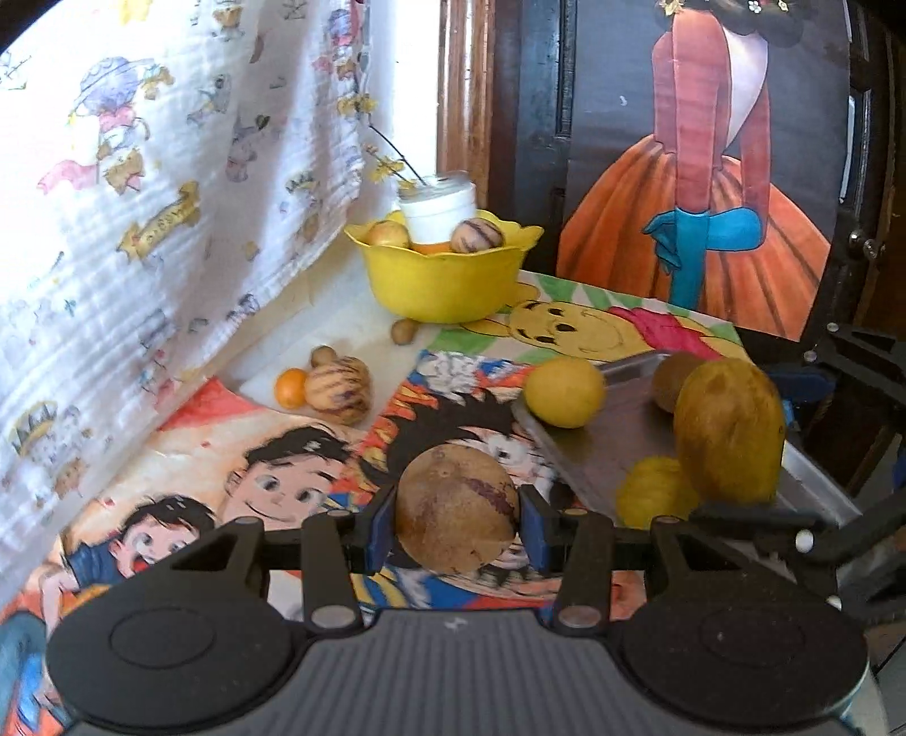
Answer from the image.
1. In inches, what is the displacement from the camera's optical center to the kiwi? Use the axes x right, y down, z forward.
[6.9, -0.3, 12.3]
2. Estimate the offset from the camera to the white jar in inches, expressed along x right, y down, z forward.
[-0.7, -7.3, 15.4]
